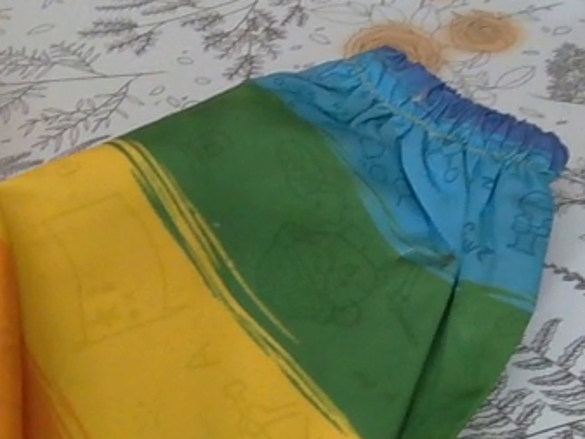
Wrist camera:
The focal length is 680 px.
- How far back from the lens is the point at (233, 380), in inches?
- About 7.0 inches from the camera.
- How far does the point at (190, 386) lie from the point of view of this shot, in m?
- It's 0.175 meters away.
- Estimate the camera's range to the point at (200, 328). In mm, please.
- Approximately 187 millimeters.
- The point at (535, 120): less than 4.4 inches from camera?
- No
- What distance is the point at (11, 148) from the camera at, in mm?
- It's 240 millimeters away.
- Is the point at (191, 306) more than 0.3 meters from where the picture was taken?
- No
